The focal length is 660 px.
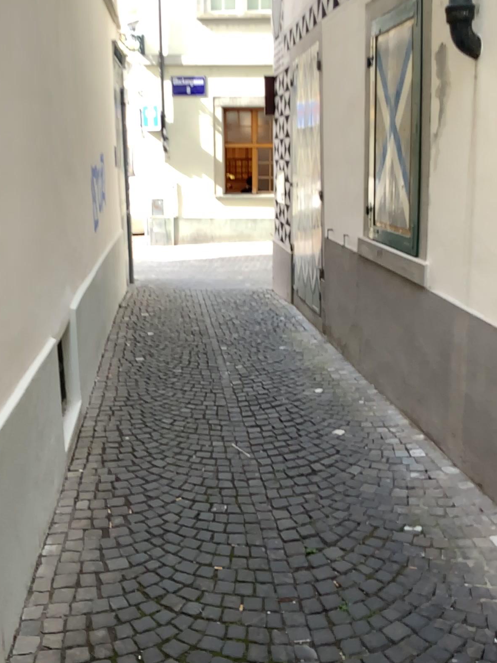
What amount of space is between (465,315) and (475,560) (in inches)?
47.6

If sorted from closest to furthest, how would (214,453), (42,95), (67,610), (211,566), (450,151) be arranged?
(67,610), (211,566), (42,95), (450,151), (214,453)

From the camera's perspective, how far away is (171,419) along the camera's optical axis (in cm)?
447

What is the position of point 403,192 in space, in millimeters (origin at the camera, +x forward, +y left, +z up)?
(4266, -1006, 900)

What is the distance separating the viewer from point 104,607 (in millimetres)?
2522

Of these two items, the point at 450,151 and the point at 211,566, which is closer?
the point at 211,566

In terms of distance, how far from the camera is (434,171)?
3718 mm

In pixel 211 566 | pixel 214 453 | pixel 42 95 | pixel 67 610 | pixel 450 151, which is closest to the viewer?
pixel 67 610

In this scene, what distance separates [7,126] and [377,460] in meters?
2.61

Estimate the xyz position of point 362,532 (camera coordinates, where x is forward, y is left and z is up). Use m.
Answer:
(3.08, -0.52, -0.92)

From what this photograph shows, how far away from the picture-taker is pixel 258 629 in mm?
2454

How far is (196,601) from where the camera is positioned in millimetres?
2592

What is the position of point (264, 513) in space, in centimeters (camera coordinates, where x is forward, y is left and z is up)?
(328, -8, -88)

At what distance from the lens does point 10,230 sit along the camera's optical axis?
2.45m

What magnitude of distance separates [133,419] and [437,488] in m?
2.00

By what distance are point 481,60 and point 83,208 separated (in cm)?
285

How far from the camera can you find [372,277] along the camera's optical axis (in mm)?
4873

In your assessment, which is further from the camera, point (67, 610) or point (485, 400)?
point (485, 400)

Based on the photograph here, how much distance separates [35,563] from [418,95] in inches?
126

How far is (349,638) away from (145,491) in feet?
4.56

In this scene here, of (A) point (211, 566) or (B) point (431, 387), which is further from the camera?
(B) point (431, 387)

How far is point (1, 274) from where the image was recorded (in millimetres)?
2310

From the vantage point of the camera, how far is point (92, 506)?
10.6 feet
